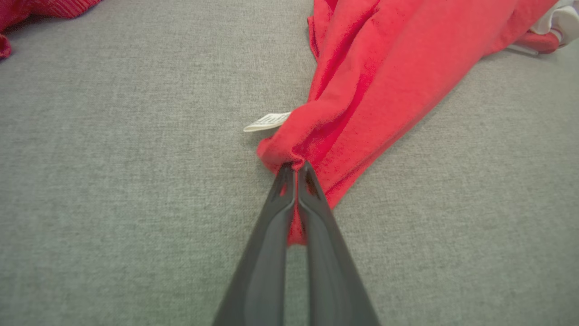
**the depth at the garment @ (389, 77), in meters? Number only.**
0.128

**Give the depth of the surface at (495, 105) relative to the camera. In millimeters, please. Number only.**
155

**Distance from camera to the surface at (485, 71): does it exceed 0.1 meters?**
yes

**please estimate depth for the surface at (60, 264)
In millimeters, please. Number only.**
82

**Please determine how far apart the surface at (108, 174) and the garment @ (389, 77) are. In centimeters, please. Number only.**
15.3

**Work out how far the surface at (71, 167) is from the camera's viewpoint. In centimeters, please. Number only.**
9.8

